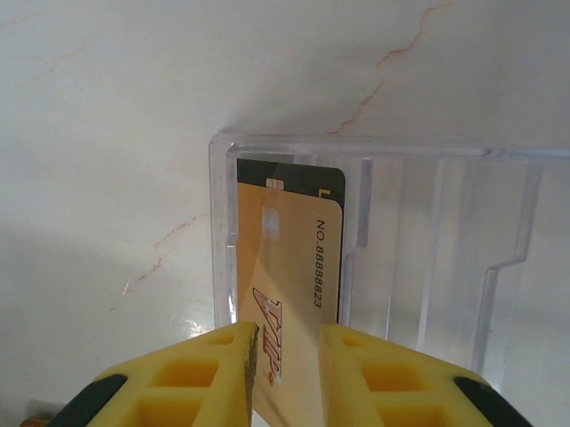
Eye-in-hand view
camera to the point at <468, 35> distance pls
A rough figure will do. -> 115 mm
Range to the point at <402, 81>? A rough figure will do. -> 120 mm
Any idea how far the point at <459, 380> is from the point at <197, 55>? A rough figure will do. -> 124 mm
